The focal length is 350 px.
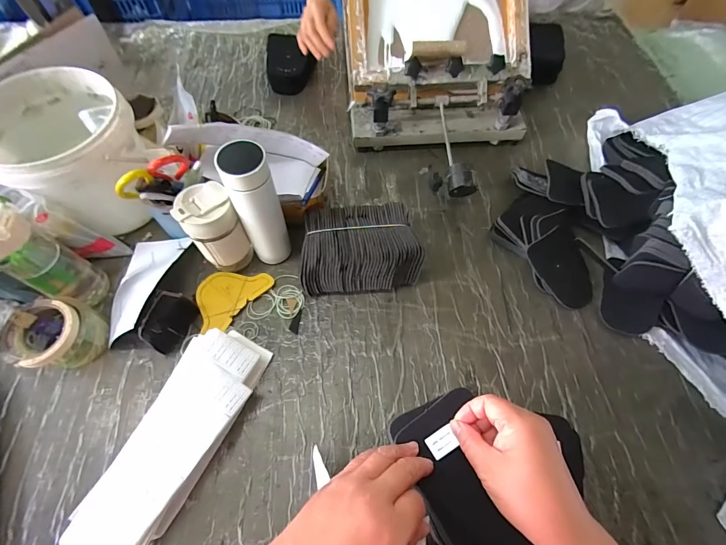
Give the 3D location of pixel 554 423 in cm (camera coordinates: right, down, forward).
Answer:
(28.1, 22.1, 51.0)

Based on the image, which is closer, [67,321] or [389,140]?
[67,321]

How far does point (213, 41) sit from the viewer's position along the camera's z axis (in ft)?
2.922

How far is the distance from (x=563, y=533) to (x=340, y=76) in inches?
35.65

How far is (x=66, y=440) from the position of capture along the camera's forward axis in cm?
48.8

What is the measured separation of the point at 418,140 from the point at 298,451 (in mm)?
607

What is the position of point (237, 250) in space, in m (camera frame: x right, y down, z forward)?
(-0.209, -0.037, 0.580)

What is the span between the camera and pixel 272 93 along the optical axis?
81.9cm

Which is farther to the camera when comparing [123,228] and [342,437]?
[123,228]

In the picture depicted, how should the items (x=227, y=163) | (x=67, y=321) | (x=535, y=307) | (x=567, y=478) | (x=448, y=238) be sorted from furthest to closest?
(x=448, y=238)
(x=535, y=307)
(x=67, y=321)
(x=227, y=163)
(x=567, y=478)

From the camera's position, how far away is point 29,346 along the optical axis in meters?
0.504

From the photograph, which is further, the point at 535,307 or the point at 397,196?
the point at 397,196

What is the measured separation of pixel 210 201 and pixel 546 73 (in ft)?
2.738

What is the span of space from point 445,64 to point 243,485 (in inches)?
29.86

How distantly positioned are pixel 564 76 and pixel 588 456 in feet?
2.754

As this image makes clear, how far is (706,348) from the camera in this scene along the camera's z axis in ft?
1.896

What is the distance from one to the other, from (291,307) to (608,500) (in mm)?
525

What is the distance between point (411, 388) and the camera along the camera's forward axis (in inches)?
21.05

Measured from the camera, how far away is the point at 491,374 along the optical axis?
1.785 feet

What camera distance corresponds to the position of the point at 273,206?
1.689ft

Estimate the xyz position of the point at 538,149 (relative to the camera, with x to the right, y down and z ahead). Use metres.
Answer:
(0.380, -0.266, 0.754)

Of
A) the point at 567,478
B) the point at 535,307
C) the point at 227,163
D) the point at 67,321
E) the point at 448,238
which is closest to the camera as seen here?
the point at 567,478

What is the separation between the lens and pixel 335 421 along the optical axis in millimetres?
511
